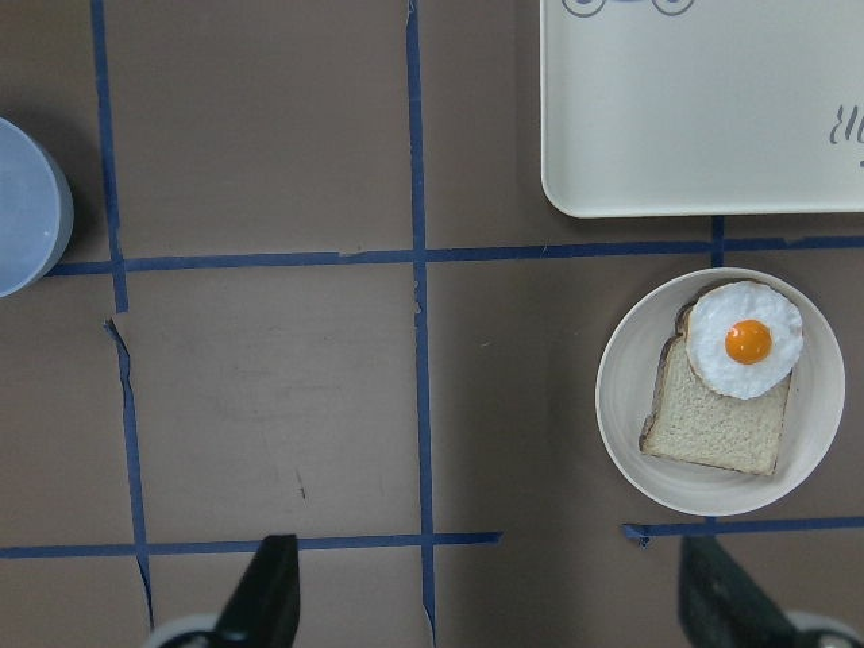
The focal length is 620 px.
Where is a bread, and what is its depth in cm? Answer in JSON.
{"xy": [694, 425], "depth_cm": 50.5}
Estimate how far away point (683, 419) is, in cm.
50.4
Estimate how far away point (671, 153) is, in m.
0.497
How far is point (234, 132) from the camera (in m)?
0.495
